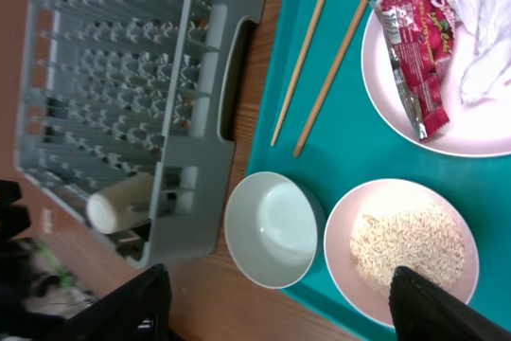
Tell the distance of the fingers tips to the white plate seen at 503,127. Use cm.
Answer:
23.7 centimeters
Tell me the sideways distance I'd have to cover to line up with the bowl seen at 274,221. Use cm.
Answer:
0.7 centimeters left
Along the tool's pointing axis, how far past the tip is the bowl seen at 274,221 in cm?
Answer:
23.5 centimeters
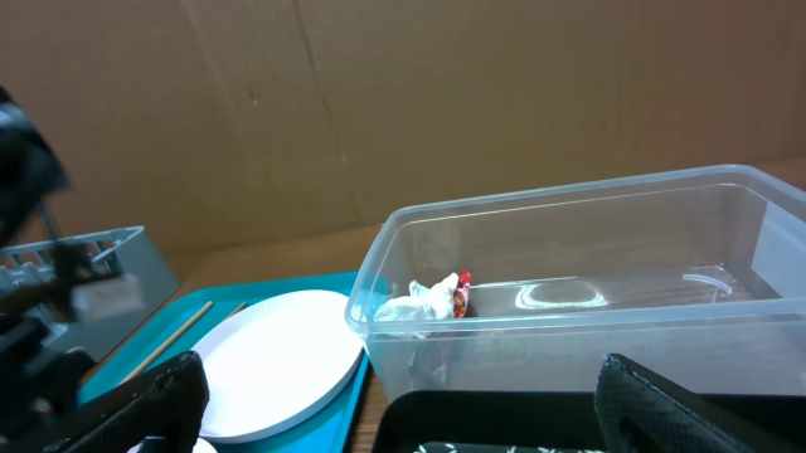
Tell the distance of the fingers tips to the white plate seen at 281,352. Use cm.
Answer:
34.6 centimeters
